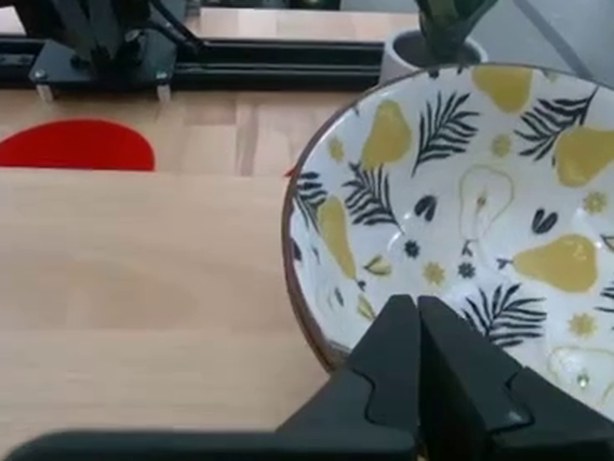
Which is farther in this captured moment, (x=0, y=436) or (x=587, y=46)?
(x=587, y=46)

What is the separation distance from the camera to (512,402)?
0.06 m

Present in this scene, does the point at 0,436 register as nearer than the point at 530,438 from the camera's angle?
No

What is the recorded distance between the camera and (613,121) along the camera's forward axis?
160 millimetres

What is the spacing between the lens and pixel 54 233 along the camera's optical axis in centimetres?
21.1

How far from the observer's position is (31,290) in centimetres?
19.3

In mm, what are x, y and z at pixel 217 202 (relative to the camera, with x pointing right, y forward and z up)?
(-36, 229, 11)

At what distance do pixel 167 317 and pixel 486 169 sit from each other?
0.388 ft

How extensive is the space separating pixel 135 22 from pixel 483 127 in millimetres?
267

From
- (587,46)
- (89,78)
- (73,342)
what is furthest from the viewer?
(587,46)

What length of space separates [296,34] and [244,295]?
495 millimetres

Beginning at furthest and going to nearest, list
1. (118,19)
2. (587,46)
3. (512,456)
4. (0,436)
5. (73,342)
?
1. (587,46)
2. (118,19)
3. (73,342)
4. (0,436)
5. (512,456)

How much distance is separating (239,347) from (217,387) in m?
0.02

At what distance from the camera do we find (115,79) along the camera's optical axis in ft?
1.66

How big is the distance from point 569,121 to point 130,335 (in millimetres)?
158

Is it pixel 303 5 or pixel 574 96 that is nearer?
pixel 574 96

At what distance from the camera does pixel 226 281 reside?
20.2 cm

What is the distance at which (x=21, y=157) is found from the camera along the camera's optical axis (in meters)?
0.40

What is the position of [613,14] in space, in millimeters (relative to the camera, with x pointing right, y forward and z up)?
(1572, 2649, 1111)

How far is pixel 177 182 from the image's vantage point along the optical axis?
23.5 centimetres

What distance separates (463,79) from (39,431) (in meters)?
0.16

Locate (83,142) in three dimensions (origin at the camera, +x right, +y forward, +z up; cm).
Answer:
(-16.2, 41.6, 6.4)

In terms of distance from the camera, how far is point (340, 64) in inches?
22.77
